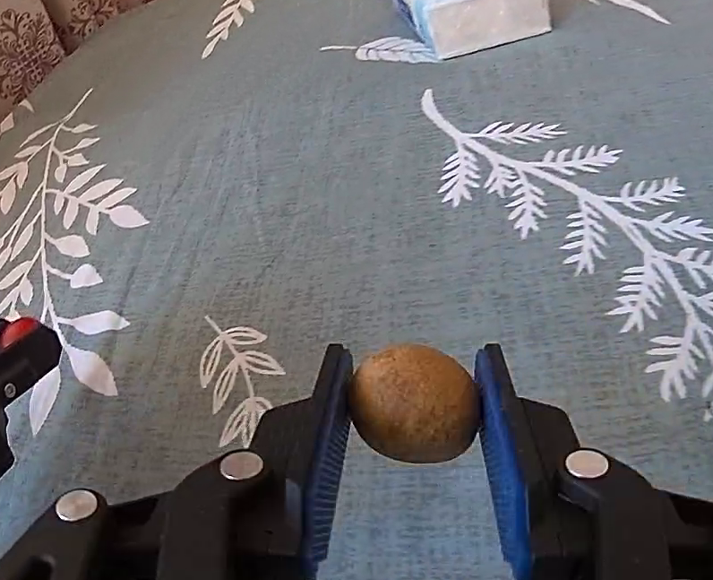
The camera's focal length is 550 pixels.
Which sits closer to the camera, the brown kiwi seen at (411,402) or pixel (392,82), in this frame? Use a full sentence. Between the brown kiwi seen at (411,402) and pixel (392,82), the one more in the foreground is the brown kiwi seen at (411,402).
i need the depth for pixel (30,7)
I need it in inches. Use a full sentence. The distance between the lens and pixel (30,7) is 21.8 inches.
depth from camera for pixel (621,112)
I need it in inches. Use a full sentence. The range from the camera to pixel (621,112) is 11.0 inches.
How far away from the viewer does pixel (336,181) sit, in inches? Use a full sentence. Pixel (336,181) sits 11.9 inches from the camera.
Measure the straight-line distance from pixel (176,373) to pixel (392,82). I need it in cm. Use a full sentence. Taking depth into account, pixel (176,373) and pixel (392,82) are 23.5 centimetres apart.
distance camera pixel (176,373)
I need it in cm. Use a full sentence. The distance from the camera to pixel (176,373) is 24.3 centimetres.
